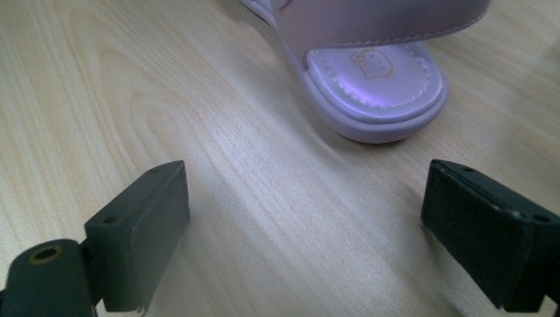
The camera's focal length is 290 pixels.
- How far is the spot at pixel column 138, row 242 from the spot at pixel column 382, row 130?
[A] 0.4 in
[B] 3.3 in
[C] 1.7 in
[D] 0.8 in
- B
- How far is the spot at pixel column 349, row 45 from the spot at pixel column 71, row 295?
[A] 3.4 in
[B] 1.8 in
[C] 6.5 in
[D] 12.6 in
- A
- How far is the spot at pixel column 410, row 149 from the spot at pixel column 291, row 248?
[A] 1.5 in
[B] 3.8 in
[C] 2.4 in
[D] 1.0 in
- C
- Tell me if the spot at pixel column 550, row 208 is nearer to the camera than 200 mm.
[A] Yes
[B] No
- A
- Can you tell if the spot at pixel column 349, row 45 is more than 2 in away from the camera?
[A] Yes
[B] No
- A
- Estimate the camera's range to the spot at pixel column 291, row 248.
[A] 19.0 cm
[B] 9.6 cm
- B
